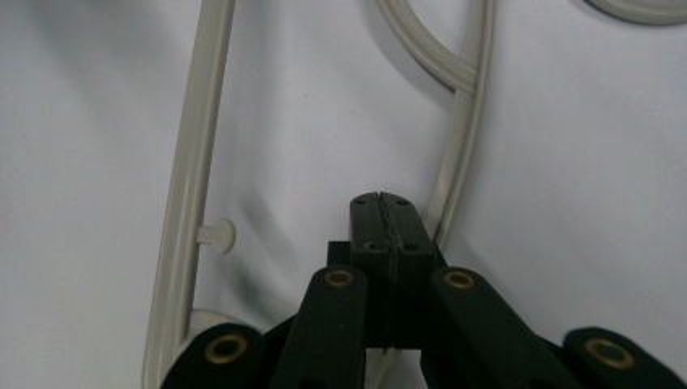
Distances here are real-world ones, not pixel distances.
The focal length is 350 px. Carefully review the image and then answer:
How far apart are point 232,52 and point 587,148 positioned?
13.9cm

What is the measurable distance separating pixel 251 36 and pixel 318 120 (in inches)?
1.92

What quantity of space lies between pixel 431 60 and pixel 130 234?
130 mm

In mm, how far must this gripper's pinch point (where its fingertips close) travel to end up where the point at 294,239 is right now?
30

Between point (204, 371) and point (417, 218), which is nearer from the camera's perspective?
point (204, 371)

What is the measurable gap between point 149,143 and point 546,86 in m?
0.152

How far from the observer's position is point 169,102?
14.3 centimetres

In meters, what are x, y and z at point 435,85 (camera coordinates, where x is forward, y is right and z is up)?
(0.131, 0.034, 0.041)

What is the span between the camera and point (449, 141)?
12.4 cm

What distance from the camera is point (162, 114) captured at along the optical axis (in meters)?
0.142

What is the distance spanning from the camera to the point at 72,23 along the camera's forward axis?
158 mm

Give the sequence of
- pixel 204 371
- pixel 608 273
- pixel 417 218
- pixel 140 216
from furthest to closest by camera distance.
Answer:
pixel 140 216, pixel 608 273, pixel 417 218, pixel 204 371

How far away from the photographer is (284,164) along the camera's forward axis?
131mm

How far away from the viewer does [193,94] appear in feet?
0.324

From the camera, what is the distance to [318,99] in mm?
136

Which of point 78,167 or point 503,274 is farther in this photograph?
point 78,167

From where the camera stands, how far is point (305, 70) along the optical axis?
13.9cm

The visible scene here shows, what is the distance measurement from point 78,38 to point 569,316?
0.221m

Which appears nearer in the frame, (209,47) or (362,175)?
(209,47)

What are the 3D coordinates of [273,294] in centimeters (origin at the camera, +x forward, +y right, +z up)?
(12.1, -2.4, -3.4)

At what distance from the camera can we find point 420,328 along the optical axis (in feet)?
0.249

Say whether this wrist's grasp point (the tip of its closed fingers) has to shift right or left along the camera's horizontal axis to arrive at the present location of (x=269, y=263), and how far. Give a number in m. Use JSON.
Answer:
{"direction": "left", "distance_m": 0.034}

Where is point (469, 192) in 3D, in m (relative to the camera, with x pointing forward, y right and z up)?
(0.121, 0.043, 0.001)

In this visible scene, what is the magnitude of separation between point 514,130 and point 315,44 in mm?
83

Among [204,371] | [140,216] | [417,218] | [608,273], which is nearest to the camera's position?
[204,371]

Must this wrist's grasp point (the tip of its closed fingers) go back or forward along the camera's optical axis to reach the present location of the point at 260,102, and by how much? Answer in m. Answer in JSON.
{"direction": "forward", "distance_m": 0.026}

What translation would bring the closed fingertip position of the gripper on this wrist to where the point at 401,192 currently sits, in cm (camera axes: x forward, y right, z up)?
(1.1, 1.2, 0.7)
